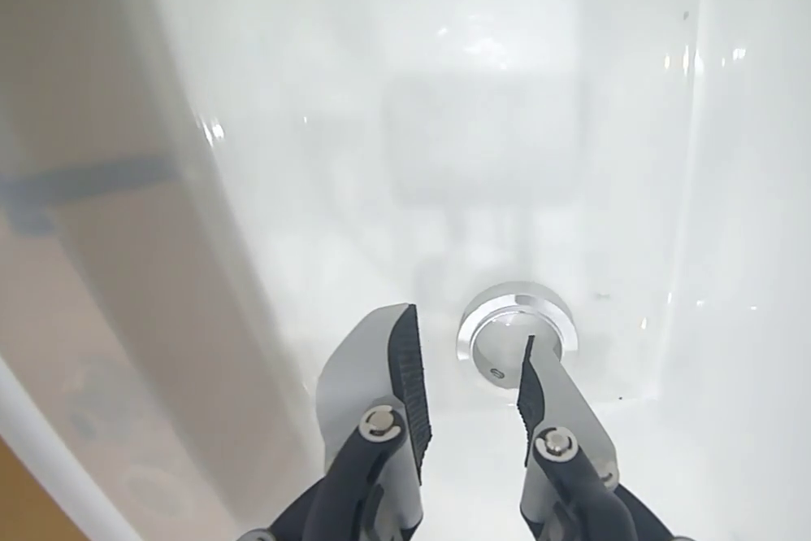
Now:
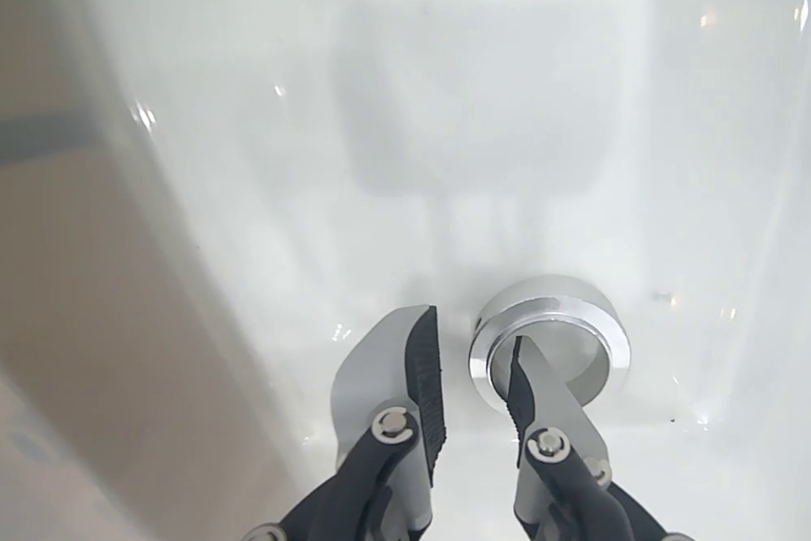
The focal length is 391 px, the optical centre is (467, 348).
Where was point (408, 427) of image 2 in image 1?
moved
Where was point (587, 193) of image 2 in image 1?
[541, 218]
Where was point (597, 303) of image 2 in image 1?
[553, 301]
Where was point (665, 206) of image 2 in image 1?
[599, 228]
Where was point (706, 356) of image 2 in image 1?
[640, 344]
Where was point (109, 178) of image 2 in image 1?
[185, 200]
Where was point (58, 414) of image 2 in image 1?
[150, 369]
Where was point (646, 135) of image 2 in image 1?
[581, 178]
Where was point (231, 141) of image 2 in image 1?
[280, 176]
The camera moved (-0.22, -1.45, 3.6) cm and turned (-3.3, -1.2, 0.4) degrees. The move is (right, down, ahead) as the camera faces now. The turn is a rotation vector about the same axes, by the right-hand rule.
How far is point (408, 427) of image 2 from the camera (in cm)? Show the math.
Same point in image 1: it moved, so can't triangulate
Depth ≈ 8.4 cm
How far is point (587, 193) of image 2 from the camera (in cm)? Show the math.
Same point in image 1: (541, 218)
Lens distortion: small
Corrected for the turn = (541, 218) rotated by (3.3, 1.2, -0.4) degrees = (550, 191)
Shift in x = 550 − 587 = -37 px
Pixels from centre = 550 − 467 = 83 px
Depth = (focal length × move right − pixels from centre × move ahead) / shift = (391 × (-0.22) − 83 × 3.6) / (-37) = (-86.02 − 298.8) / (-37) = -384.82 / (-37) = 10.4 cm
